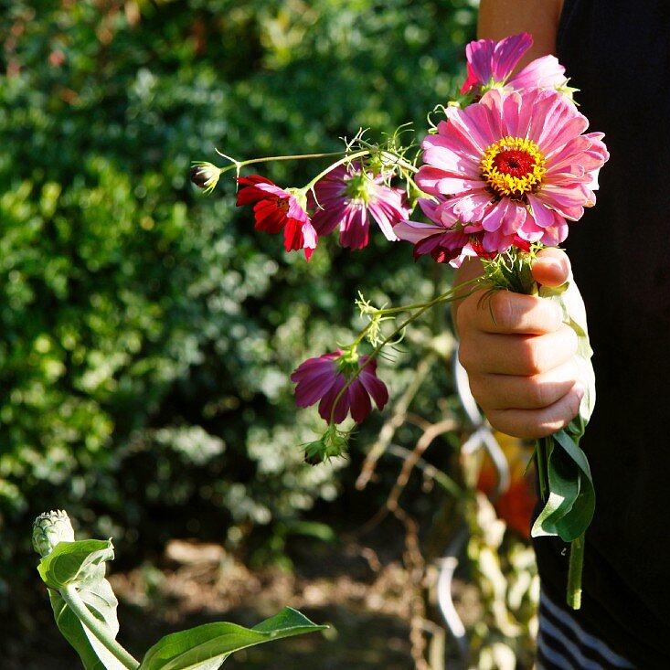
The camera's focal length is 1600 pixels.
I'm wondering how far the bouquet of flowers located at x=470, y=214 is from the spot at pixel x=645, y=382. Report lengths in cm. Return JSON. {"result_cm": 25.4}
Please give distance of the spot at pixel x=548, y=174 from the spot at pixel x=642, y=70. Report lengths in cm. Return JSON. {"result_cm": 23.7}
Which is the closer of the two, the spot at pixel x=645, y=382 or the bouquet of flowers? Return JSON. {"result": "bouquet of flowers"}
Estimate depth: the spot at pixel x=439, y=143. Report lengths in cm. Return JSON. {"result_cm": 59.4}
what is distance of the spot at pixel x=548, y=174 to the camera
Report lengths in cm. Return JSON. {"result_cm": 59.9}
